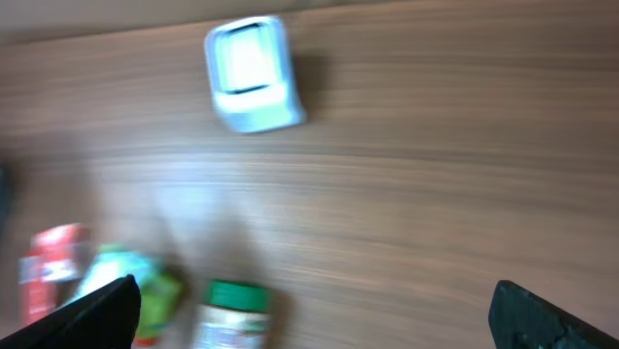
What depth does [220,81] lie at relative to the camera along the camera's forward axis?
0.457m

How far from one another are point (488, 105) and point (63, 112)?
2.225ft

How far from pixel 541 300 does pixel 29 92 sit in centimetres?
86.0

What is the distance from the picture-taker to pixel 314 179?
45.6 centimetres

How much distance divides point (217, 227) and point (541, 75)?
16.99 inches

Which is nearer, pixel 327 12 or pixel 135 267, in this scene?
pixel 135 267

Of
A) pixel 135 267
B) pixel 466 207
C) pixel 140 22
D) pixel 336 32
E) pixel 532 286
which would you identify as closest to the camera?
pixel 532 286

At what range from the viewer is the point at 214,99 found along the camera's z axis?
54.4cm

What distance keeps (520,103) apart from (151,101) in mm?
523

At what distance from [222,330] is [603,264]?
0.378m

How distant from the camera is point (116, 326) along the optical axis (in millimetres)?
86

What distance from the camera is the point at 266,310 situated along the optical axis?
421 millimetres

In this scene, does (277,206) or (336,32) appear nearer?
(277,206)

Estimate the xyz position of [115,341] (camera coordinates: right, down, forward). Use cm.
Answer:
(-4.5, 3.9, 8.6)

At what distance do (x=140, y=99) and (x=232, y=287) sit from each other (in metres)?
0.361

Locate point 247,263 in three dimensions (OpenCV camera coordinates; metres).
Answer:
(-0.075, 0.108, 0.449)

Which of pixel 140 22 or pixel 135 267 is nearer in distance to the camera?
pixel 135 267

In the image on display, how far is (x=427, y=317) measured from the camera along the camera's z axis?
37.2cm

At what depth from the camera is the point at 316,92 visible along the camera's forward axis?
1.618ft

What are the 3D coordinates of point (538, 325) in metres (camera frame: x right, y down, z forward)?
(0.047, 0.031, 0.075)

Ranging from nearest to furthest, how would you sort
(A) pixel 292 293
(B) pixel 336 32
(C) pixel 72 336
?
(C) pixel 72 336 → (A) pixel 292 293 → (B) pixel 336 32

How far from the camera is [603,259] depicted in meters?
0.341

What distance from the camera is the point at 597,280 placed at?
1.110ft
